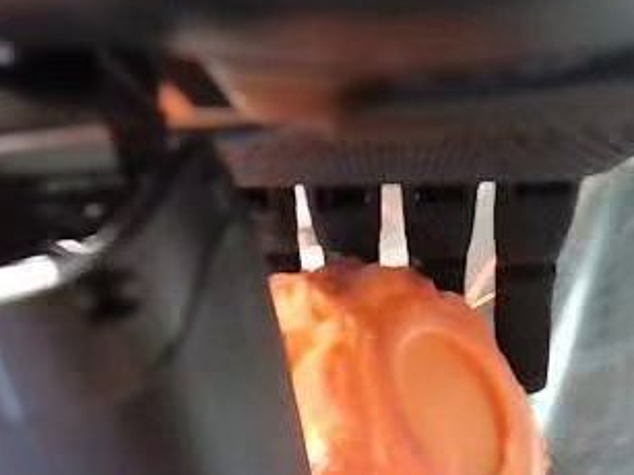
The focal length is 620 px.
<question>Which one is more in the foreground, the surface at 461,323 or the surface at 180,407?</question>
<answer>The surface at 180,407</answer>
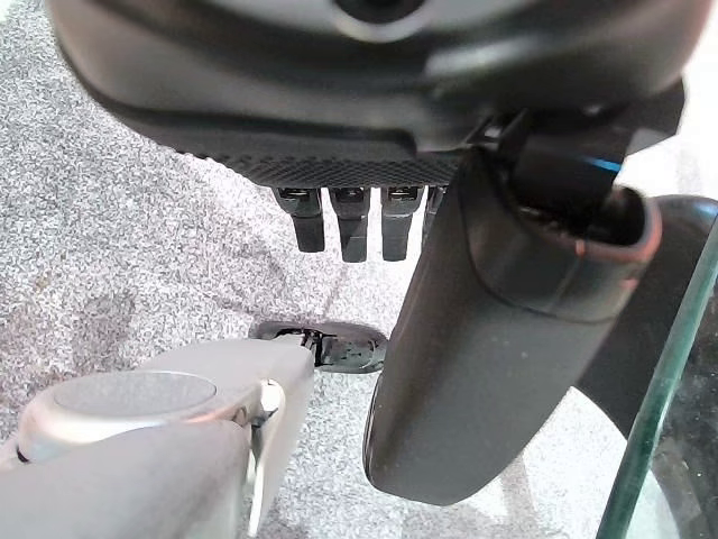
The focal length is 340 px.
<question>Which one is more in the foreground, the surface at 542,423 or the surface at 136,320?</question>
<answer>The surface at 542,423</answer>
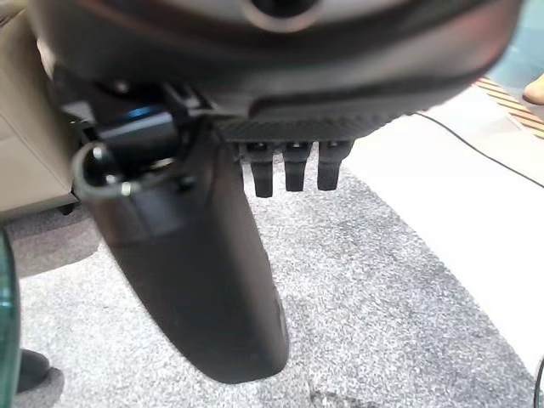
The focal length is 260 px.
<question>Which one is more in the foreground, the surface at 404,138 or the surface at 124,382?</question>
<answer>The surface at 124,382</answer>
